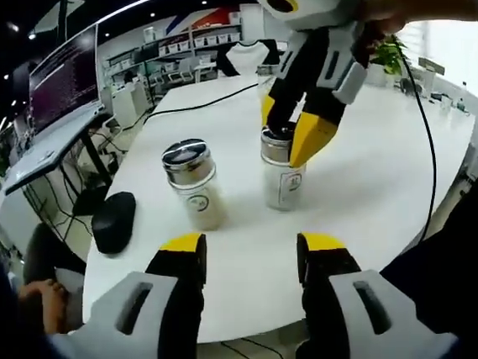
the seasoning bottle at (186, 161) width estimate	0.037 m.
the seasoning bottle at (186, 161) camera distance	0.134 m.
